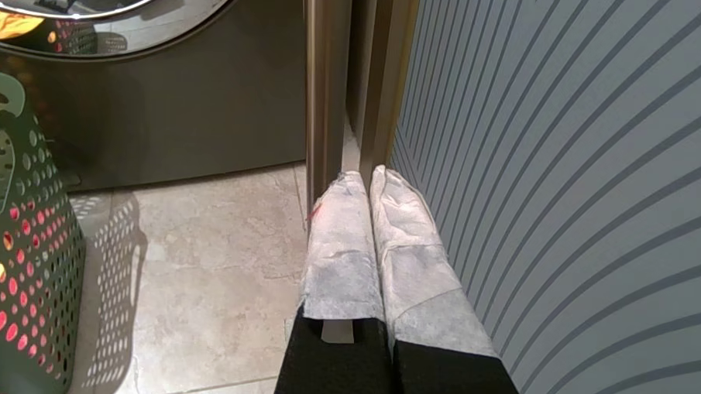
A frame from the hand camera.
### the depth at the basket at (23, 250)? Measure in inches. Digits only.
21.7

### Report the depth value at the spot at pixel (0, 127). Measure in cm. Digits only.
52.3

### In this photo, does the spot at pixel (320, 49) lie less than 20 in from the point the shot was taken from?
yes

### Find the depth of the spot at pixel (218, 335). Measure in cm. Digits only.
74.2

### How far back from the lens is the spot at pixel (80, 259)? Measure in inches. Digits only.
30.4

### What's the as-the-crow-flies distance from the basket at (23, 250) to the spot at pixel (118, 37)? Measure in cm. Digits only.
30.1

